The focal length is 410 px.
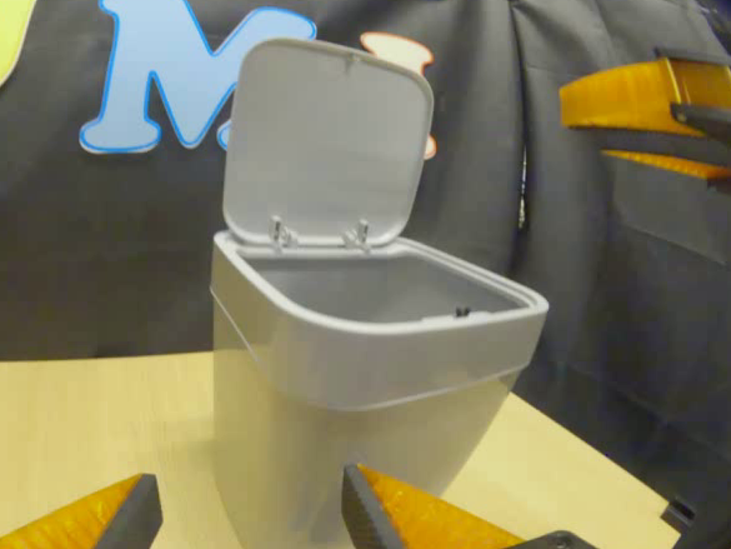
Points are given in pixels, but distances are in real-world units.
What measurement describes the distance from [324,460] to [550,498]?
1.423ft

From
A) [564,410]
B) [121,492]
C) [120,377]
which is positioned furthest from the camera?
[564,410]

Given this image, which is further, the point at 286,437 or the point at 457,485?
the point at 457,485

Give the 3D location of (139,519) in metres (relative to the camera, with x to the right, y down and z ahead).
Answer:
(-0.065, 0.089, 0.088)

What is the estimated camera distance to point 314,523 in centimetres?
24.0

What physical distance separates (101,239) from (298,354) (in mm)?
511

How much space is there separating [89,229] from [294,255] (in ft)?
1.264

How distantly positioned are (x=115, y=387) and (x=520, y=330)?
1.837 ft

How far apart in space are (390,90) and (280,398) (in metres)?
0.339

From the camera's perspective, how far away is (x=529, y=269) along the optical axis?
97.2cm

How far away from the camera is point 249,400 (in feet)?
0.842

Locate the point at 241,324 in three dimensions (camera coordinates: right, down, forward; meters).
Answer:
(-0.082, 0.038, 0.255)

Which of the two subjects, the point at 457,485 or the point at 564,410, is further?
the point at 564,410

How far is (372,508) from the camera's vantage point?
106 mm

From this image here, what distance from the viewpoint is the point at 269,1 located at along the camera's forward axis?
0.561 m

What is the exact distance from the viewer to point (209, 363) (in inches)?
25.18

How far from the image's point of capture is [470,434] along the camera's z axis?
0.973ft

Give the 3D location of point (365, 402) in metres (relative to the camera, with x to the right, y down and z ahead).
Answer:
(0.003, 0.076, 0.205)

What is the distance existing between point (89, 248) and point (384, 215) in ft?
1.499

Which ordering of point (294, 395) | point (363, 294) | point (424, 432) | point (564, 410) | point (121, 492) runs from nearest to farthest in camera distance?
point (121, 492)
point (294, 395)
point (424, 432)
point (363, 294)
point (564, 410)

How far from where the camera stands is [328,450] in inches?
8.39

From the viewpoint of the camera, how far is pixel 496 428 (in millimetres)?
596

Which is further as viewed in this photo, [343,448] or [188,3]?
[188,3]
